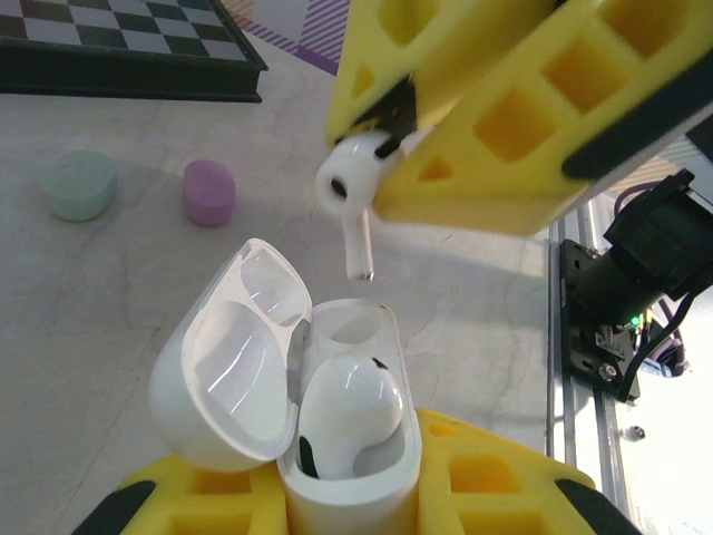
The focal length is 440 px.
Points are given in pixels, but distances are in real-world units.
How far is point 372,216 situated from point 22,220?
0.932ft

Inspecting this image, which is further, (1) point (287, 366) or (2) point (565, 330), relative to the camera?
(2) point (565, 330)

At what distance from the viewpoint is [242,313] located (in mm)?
73

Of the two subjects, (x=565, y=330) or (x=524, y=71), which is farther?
(x=565, y=330)

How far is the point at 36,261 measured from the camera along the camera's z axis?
28.4cm

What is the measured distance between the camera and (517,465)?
0.064 metres

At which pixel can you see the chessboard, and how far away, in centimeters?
(124, 50), 41.3 centimeters

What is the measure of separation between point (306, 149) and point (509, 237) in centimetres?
24.6

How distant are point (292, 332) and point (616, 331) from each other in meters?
0.431

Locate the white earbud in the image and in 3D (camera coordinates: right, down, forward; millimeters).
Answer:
(342,184), at (-1, -16, 84)

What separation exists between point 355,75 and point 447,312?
316 millimetres

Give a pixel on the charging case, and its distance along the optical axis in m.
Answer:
(234, 368), 0.063 m

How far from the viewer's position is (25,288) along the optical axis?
27.0 cm

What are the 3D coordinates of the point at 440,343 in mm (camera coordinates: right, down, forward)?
(73, 60, 352)

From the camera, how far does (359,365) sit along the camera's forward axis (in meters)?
0.061

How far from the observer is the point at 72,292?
0.279m

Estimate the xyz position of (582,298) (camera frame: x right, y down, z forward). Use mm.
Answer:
(227, 29, 426)

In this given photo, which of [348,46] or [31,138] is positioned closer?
[348,46]

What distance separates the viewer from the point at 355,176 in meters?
0.082

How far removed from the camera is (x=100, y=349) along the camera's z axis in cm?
26.1
